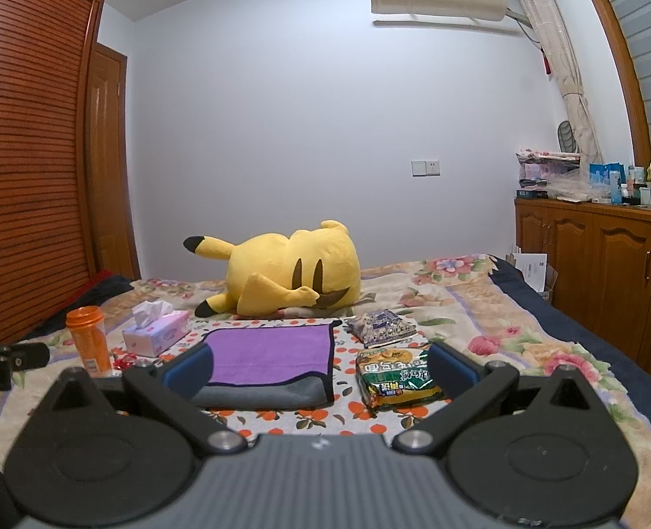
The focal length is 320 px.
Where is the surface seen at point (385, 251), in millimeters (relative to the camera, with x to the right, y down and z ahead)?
(363, -82, 1960)

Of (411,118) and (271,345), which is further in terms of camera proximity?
(411,118)

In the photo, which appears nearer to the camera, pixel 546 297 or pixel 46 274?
pixel 46 274

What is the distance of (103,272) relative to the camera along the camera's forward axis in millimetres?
1058

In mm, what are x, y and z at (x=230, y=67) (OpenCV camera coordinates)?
(-623, -1304, 1795)

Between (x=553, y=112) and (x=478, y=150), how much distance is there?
71.3 cm

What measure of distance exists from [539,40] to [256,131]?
1961mm

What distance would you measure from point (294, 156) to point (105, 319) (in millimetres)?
1443

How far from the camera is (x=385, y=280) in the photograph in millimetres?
1102

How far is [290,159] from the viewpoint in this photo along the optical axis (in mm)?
1895

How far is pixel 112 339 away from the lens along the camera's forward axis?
2.262 feet

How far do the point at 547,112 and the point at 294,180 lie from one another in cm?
180.3

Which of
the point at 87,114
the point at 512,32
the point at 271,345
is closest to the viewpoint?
the point at 271,345

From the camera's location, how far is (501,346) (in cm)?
58.1

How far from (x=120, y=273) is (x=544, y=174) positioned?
106.60 inches

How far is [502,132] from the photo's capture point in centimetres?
173.4

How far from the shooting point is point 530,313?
69.0 centimetres

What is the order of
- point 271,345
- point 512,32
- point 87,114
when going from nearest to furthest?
point 271,345 < point 87,114 < point 512,32

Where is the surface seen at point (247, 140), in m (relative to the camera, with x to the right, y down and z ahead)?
(-0.485, -0.778, 1.889)

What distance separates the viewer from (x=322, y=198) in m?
1.929

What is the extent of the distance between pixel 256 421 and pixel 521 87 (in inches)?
92.40

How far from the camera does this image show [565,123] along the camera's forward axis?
1530 mm
